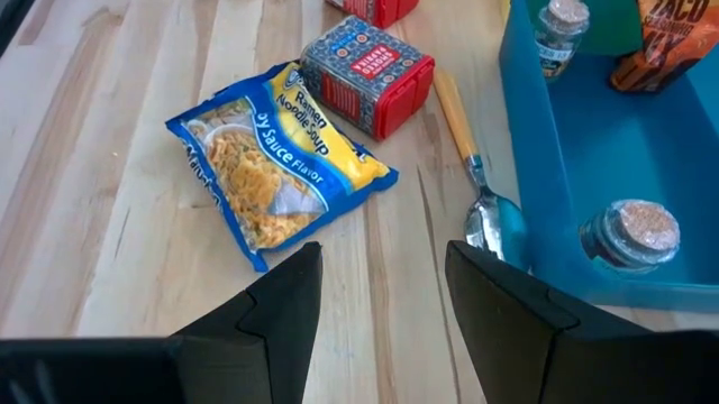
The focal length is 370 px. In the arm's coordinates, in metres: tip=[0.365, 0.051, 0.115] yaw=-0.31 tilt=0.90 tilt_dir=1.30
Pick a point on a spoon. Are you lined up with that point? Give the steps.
Spoon: at (495, 229)
Where the gripper would land if lowered straight down: (386, 340)
Gap right in the picture ≈ 0.075 m
Gap up in the picture ≈ 0.069 m
Picture right, in the arm's axes = (cos(yaw), sin(yaw)) = (cos(-0.31), sin(-0.31)) = (0.952, -0.305)
Picture up, in the arm's axes = (-sin(yaw), cos(yaw)) = (0.305, 0.952)
Move = gap right × picture right + gap up × picture up = 0.075 × (0.952, -0.305) + 0.069 × (0.305, 0.952) = (0.092, 0.043) m
New position = tip + move = (0.365, 0.051) + (0.092, 0.043) = (0.457, 0.094) m
Length of the move = √(0.092² + 0.043²) = 0.102 m
Lined up (within 0.02 m)? 0.102 ≥ 0.02, so no
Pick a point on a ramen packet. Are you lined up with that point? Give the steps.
Ramen packet: at (285, 173)
Where the gripper would land if lowered straight down: (386, 340)
Gap right in the picture ≈ -0.061 m
Gap up in the picture ≈ 0.094 m
Picture right, in the arm's axes = (cos(yaw), sin(yaw)) = (cos(-0.31), sin(-0.31)) = (0.952, -0.305)
Picture up, in the arm's axes = (-sin(yaw), cos(yaw)) = (0.305, 0.952)
Move = gap right × picture right + gap up × picture up = -0.061 × (0.952, -0.305) + 0.094 × (0.305, 0.952) = (-0.029, 0.108) m
New position = tip + move = (0.365, 0.051) + (-0.029, 0.108) = (0.336, 0.159) m
Length of the move = √((-0.029)² + 0.108²) = 0.112 m
Lined up (within 0.02 m)? 0.112 ≥ 0.02, so no
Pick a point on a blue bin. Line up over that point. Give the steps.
Blue bin: at (610, 146)
Where the gripper would land if lowered straight down: (386, 340)
Gap right in the picture ≈ 0.183 m
Gap up in the picture ≈ 0.146 m
Picture right, in the arm's axes = (cos(yaw), sin(yaw)) = (cos(-0.31), sin(-0.31)) = (0.952, -0.305)
Picture up, in the arm's axes = (-sin(yaw), cos(yaw)) = (0.305, 0.952)
Move = gap right × picture right + gap up × picture up = 0.183 × (0.952, -0.305) + 0.146 × (0.305, 0.952) = (0.219, 0.083) m
New position = tip + move = (0.365, 0.051) + (0.219, 0.083) = (0.584, 0.134) m
Length of the move = √(0.219² + 0.083²) = 0.234 m
Lined up to begin with (within 0.02 m)? 0.234 ≥ 0.02, so no
